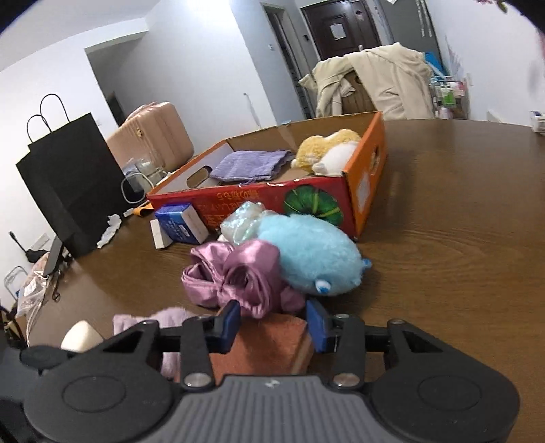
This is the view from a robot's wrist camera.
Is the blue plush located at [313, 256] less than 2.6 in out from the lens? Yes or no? no
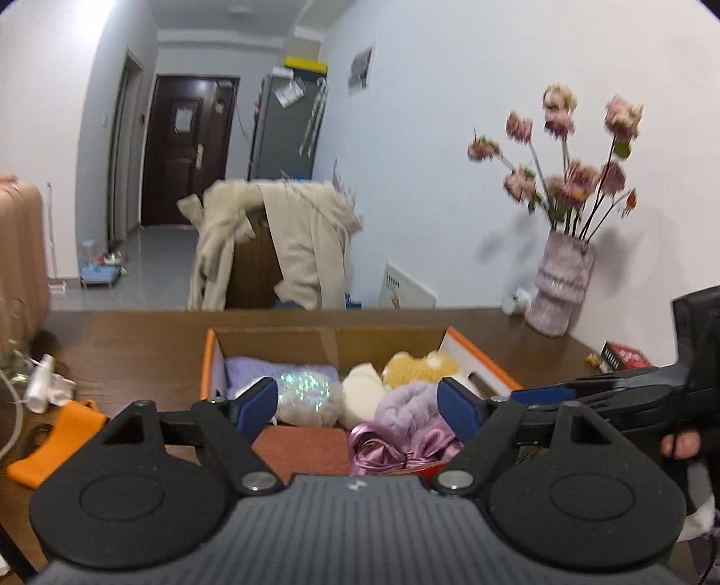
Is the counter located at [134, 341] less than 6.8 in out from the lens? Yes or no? no
